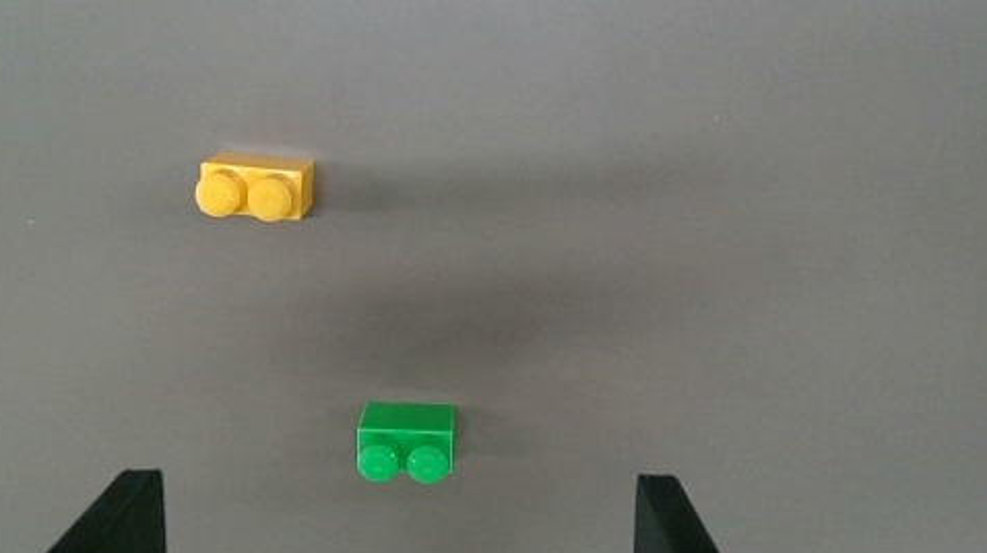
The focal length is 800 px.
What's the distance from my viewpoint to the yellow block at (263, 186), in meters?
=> 0.477 m
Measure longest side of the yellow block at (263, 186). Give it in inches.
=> 2.7 in
